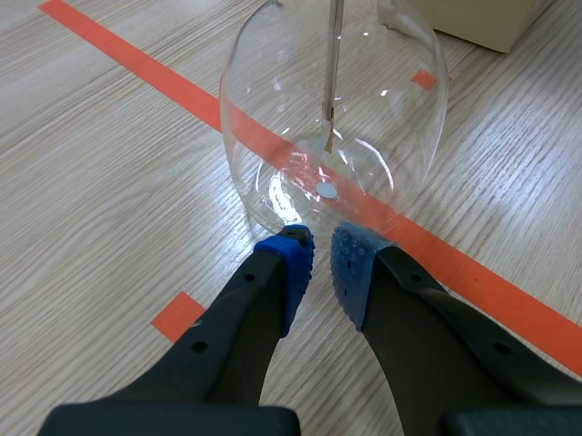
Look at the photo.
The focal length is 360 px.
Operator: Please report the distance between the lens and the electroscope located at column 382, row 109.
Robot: ~22.4 centimetres
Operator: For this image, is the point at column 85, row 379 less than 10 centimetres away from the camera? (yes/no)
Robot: no
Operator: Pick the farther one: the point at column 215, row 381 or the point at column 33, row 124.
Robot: the point at column 33, row 124
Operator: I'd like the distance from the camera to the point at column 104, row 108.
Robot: ~23.8 centimetres
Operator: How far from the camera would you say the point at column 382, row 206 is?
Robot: ~18.5 centimetres
